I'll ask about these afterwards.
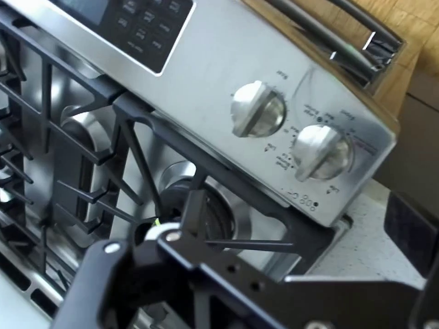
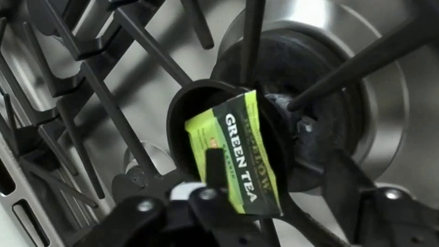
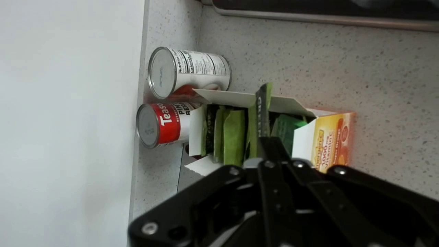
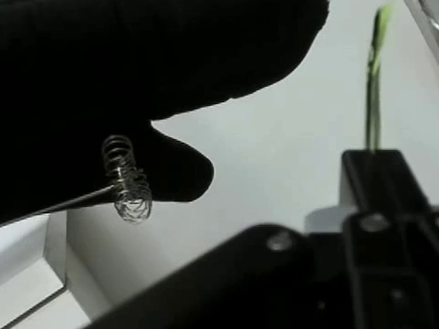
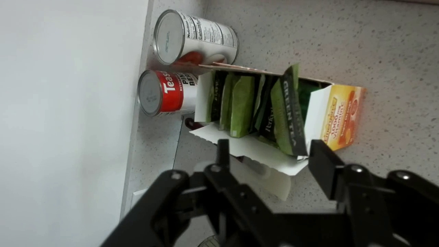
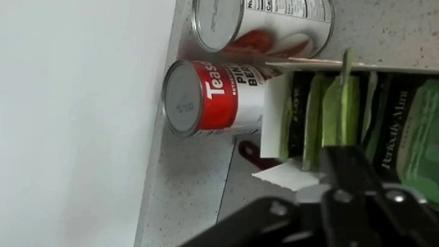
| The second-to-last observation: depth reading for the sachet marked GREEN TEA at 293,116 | 8.0 inches |
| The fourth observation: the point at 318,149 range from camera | 28.0 inches |
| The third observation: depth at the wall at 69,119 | 14.9 inches |
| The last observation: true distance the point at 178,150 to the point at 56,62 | 6.3 inches |
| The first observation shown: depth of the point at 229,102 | 12.9 inches |
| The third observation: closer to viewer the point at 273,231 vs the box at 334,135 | The point at 273,231 |
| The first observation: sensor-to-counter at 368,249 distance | 13.2 inches |
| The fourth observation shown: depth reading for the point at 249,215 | 27.9 inches |
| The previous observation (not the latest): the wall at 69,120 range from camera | 15.2 inches |
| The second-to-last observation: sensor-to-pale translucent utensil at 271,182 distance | 14.6 inches |
